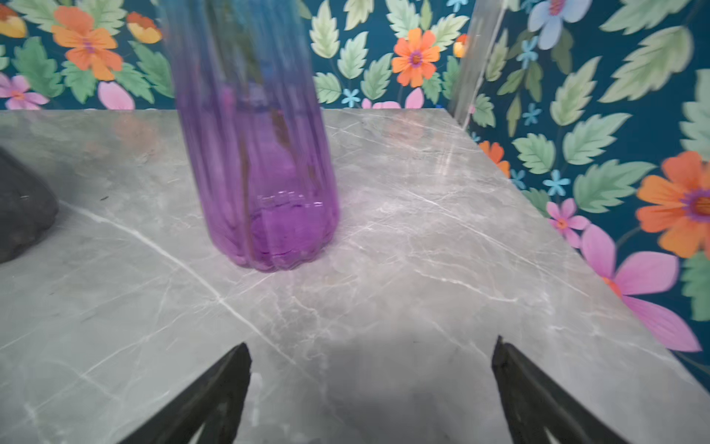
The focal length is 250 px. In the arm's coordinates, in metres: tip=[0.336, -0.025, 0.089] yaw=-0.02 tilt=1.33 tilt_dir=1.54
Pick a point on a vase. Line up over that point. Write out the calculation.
Vase: at (247, 107)
Going straight down, the gripper lands at: (359, 418)
Gap right in the image ≈ -0.071 m
Gap up in the image ≈ 0.103 m
Image right, in the arm's axes = (cos(yaw), sin(yaw)) = (cos(-0.02), sin(-0.02)) = (1.000, -0.020)
Image up, in the arm's axes = (-sin(yaw), cos(yaw)) = (0.020, 1.000)
Move = gap right × image right + gap up × image up = -0.071 × (1.000, -0.020) + 0.103 × (0.020, 1.000) = (-0.069, 0.104) m
New position = tip + move = (0.336, -0.025) + (-0.069, 0.104) = (0.267, 0.079) m
Distance to move = √((-0.069)² + 0.104²) = 0.125 m
Already lined up (within 0.02 m)? 0.125 ≥ 0.02, so no
